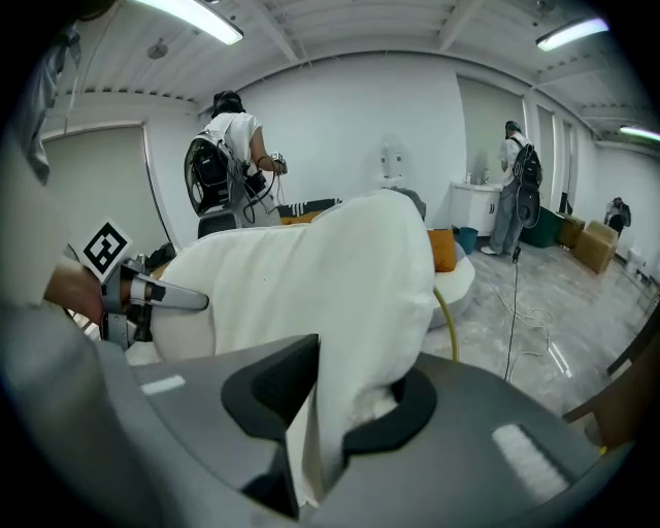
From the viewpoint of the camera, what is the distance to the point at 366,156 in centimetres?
179.6

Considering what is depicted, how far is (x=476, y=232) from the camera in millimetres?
1421

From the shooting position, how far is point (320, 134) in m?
1.74

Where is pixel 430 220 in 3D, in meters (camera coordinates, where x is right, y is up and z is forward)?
(1.439, 0.594, 2.034)

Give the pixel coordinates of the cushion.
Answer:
(319, 289)

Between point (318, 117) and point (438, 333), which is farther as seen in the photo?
point (318, 117)

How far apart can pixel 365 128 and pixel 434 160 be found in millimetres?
1000

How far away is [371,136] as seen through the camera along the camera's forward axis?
1.66 meters

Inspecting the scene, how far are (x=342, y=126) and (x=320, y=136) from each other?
0.33 metres

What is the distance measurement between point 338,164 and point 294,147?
681 mm

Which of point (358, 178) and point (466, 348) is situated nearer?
point (466, 348)

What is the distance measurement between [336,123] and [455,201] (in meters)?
1.91

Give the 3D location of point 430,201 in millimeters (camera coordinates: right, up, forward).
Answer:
(1380, 832, 1910)

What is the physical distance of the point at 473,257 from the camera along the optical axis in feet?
4.77

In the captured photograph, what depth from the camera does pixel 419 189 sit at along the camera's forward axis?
6.118ft

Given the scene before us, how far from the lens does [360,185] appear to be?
6.579ft

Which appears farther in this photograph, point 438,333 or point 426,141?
point 426,141

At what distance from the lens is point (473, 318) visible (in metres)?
0.84
